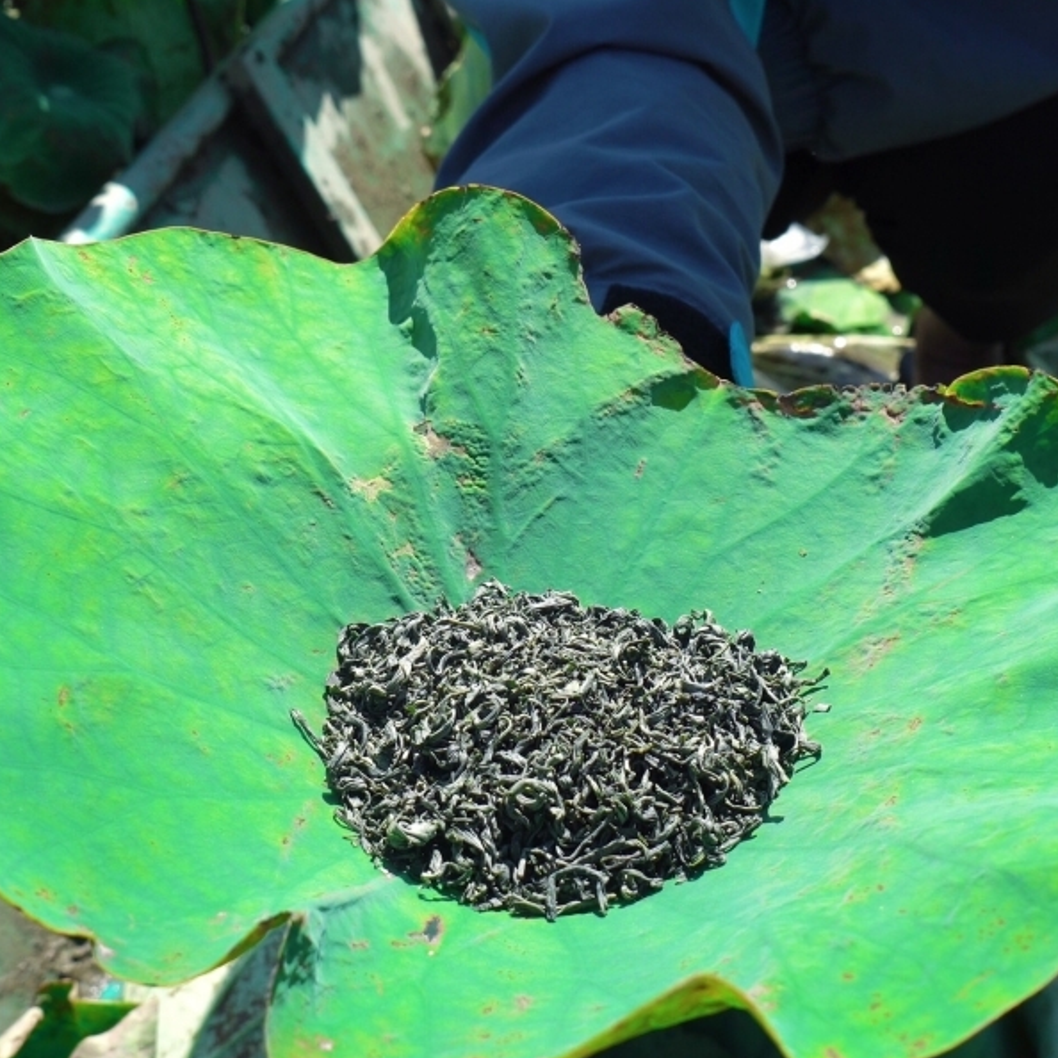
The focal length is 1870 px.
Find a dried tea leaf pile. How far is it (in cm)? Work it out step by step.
Position in the image: (558, 747)
Edge pixels: (319, 750), (814, 747)
Apparent size = √((814 - 319)² + (750 - 747)²) = 495 px
Physical size ≈ 12.8 cm
Distance = focal length · physical size / apparent size = 1870 · 12.8 / 495 = 48.4 cm
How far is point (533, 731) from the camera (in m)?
0.485
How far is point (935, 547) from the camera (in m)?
0.494
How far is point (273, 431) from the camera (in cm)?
52.3
